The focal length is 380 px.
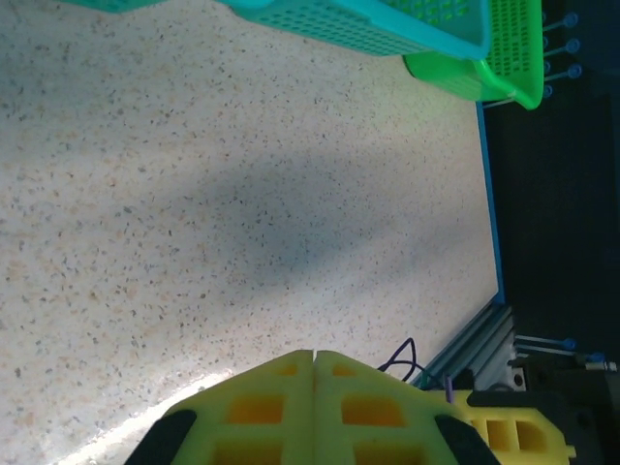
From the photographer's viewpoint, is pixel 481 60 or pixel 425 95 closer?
pixel 481 60

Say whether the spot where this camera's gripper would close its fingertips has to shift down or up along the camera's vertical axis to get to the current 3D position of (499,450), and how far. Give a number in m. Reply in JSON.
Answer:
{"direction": "down", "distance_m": 0.049}

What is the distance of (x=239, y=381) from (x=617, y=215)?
690 mm

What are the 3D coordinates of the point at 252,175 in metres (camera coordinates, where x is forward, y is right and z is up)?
(0.288, -0.044, 0.043)

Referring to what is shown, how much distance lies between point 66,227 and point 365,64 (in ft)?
1.07

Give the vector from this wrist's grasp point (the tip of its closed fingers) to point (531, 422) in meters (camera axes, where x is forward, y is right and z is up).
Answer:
(0.048, 0.083, -0.038)

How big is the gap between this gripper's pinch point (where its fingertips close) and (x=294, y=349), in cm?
22.8

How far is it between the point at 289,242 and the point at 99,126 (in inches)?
6.25

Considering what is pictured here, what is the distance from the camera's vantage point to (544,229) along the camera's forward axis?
63.8cm

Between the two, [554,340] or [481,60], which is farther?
[554,340]

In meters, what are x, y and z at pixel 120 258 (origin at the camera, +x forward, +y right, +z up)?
(0.218, -0.110, -0.015)

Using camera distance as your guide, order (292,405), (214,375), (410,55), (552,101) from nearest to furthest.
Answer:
(292,405) → (214,375) → (410,55) → (552,101)

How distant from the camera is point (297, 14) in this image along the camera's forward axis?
0.846 ft

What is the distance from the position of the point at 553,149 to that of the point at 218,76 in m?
0.57

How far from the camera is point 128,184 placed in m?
0.22

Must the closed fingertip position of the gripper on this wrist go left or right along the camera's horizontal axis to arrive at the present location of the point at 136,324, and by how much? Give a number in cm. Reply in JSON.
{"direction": "left", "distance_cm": 10.5}

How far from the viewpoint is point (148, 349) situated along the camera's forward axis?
0.23 meters

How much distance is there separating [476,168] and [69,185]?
1.875 ft

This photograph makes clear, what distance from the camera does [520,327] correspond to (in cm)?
70.2

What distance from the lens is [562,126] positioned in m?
0.59

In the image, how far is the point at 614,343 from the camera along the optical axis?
0.60 metres

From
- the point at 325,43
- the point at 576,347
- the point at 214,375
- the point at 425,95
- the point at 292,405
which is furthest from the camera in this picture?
the point at 576,347

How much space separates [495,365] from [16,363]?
0.67 metres

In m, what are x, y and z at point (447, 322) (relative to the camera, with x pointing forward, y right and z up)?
(0.513, 0.187, -0.123)

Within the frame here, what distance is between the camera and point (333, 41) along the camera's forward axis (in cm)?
33.8

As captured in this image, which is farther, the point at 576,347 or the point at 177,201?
the point at 576,347

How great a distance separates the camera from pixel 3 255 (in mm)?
180
